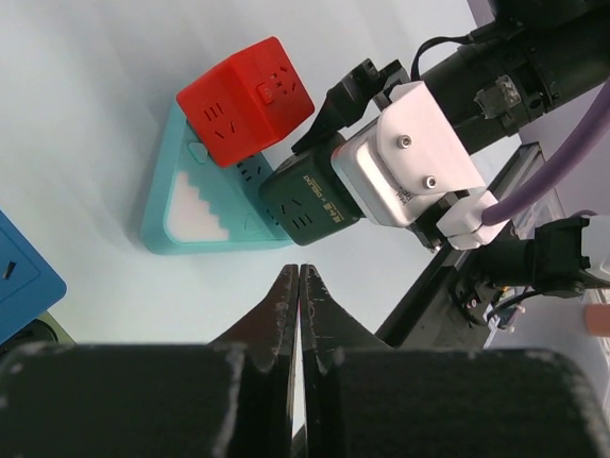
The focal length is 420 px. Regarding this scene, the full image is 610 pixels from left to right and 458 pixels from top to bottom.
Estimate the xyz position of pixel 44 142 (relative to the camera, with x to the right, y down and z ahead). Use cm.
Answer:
(-16.9, -5.6, 26.4)

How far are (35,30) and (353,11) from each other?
33.6 cm

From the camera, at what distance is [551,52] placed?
0.666ft

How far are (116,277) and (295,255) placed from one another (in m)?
0.158

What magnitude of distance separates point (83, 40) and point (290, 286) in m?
0.270

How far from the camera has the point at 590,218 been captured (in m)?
0.496

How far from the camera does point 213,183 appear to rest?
0.960 feet

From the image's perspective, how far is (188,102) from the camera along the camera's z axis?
0.869 feet

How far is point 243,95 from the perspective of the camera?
0.244 m

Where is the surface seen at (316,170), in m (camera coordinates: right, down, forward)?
(0.007, -0.038, 0.267)

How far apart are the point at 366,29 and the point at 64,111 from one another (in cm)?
35.3

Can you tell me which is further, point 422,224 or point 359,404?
point 422,224

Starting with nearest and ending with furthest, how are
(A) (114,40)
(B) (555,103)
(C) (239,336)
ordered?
(C) (239,336) < (B) (555,103) < (A) (114,40)

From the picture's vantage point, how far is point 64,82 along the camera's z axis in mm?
275

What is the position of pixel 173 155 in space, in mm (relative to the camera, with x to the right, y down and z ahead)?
(-88, -49, 277)

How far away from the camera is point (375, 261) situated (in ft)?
1.486

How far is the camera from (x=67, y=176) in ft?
0.887

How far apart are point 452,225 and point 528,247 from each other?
428 mm

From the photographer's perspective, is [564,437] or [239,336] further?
[239,336]

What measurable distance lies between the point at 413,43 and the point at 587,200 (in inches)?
18.92

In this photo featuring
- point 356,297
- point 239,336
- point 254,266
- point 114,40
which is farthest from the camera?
point 356,297

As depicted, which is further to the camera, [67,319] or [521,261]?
[521,261]

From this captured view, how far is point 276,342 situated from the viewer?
0.264 feet
